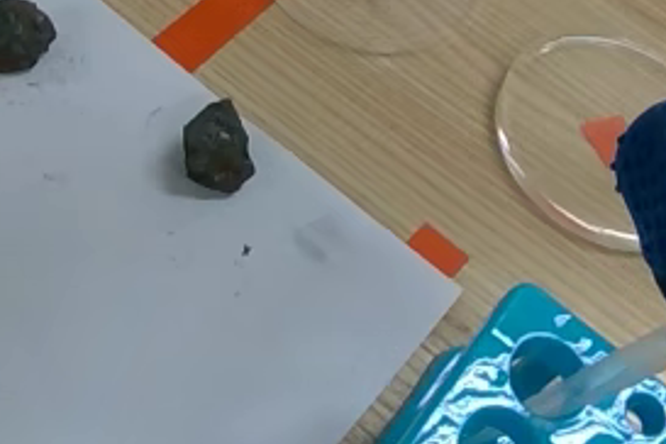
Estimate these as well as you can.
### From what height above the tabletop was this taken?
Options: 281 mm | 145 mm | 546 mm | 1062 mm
281 mm

